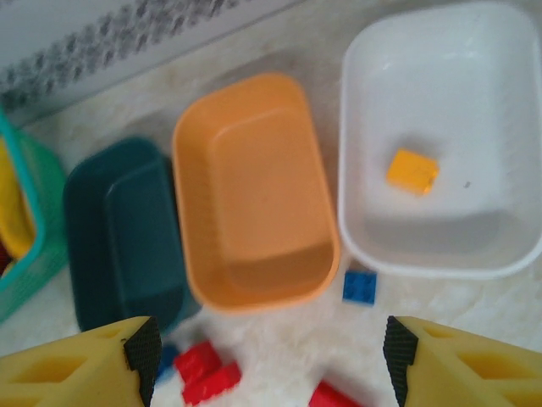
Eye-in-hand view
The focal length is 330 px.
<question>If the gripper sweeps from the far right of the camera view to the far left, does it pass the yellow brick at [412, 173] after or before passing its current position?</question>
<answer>Before</answer>
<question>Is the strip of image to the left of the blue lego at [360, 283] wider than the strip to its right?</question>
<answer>Yes</answer>
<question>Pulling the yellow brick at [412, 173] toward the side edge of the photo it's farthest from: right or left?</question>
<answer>Left</answer>
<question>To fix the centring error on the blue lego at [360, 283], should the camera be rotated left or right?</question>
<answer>Right</answer>
